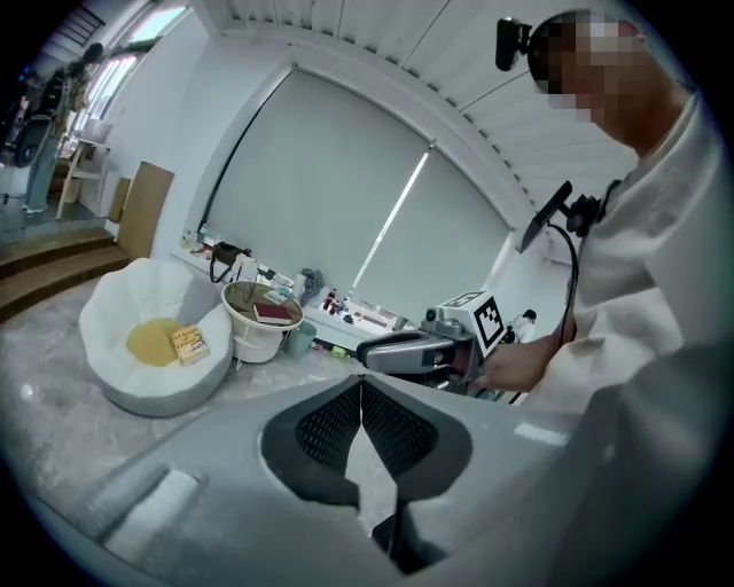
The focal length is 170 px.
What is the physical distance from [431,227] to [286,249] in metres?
1.508

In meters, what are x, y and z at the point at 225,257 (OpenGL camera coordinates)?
(-1.311, 0.330, -1.332)

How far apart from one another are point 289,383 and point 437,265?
183.0cm

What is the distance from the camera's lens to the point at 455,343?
0.671 ft

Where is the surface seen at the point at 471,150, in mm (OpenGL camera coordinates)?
(1096, 1481, -1329)

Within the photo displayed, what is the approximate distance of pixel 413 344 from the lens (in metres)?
0.196

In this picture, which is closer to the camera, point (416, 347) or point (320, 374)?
point (416, 347)

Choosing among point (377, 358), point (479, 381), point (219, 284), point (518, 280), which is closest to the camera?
point (377, 358)

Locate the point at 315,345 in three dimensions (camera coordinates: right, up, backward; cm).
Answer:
(-51.1, -53.7, -167.5)

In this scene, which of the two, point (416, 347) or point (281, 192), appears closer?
point (416, 347)

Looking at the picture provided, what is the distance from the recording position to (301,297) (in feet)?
5.046

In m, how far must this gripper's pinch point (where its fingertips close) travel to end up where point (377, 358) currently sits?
0.076

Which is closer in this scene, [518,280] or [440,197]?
[440,197]

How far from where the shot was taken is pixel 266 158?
4.174 feet

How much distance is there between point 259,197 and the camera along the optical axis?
1.366 m

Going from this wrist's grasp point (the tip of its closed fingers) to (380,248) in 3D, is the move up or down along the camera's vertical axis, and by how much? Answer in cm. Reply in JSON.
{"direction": "up", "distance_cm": 50.3}

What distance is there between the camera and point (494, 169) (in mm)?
1405

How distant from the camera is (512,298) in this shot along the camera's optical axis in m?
2.091

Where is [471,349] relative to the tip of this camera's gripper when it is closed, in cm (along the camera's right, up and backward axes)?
(12.8, -1.9, -8.8)

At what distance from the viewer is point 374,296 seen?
1.832m

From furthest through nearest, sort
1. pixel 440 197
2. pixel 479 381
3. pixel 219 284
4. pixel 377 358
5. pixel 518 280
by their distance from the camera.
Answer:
pixel 518 280 → pixel 440 197 → pixel 219 284 → pixel 479 381 → pixel 377 358

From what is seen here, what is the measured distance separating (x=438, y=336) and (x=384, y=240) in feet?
5.185

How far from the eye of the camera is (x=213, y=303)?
2.998 ft

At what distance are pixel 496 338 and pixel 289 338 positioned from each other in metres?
1.466

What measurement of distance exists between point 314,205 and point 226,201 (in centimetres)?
90.8

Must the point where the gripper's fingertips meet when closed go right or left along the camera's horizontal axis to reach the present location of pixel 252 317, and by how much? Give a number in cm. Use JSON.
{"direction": "left", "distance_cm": 67.9}

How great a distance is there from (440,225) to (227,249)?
86.04 inches
